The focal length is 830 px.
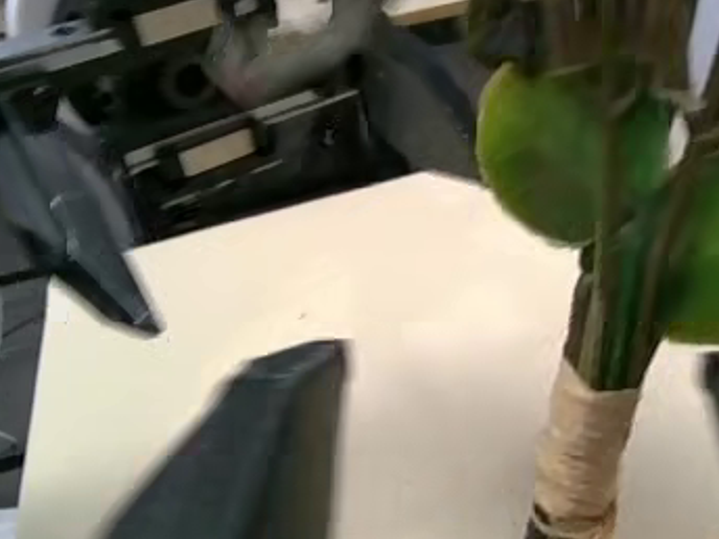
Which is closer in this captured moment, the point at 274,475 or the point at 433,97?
the point at 274,475

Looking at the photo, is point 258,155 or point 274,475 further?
point 258,155

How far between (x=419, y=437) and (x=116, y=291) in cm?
27.4

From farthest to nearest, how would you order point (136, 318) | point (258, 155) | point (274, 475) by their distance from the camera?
point (258, 155), point (136, 318), point (274, 475)

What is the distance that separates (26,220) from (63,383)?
372 millimetres

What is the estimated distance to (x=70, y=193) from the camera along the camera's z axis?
160 mm

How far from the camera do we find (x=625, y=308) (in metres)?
0.091

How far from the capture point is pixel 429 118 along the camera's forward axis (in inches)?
6.85

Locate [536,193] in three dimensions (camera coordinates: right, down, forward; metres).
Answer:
(0.020, -0.009, 0.092)

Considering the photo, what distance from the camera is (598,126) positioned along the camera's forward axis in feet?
0.276

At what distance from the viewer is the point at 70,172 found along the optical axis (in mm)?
167

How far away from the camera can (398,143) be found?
0.608ft

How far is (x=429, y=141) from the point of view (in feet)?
0.574

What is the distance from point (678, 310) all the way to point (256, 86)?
141 millimetres

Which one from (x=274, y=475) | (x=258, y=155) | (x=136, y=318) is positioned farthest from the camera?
(x=258, y=155)

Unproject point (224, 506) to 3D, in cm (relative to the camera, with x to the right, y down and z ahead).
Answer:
(-1.1, 1.9, 6.8)

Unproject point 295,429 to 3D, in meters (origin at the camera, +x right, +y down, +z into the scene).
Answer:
(-0.006, 0.015, 0.079)

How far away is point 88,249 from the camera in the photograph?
5.83 inches

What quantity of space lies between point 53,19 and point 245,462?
16.6cm

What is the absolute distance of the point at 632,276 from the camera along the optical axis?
0.292 feet
